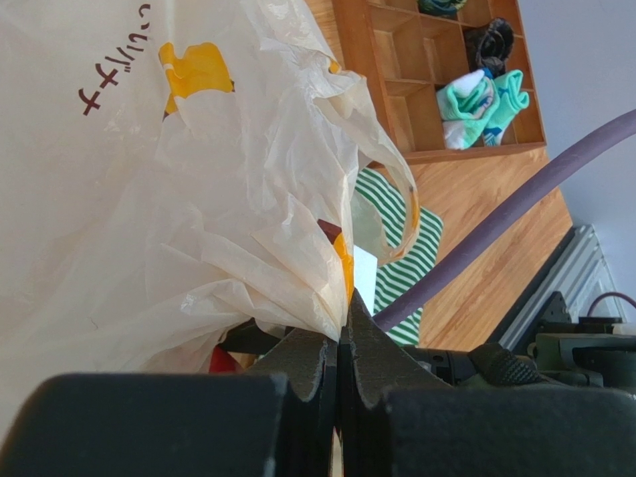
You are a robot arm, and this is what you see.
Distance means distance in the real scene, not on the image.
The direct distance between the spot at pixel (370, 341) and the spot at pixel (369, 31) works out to 448 mm.
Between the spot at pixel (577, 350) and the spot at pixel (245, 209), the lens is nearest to the spot at pixel (245, 209).
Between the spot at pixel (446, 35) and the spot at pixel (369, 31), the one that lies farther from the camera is the spot at pixel (446, 35).
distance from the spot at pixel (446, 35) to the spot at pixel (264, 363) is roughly 599 mm
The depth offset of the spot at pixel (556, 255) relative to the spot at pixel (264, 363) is 672 mm.
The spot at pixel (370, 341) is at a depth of 94 mm.
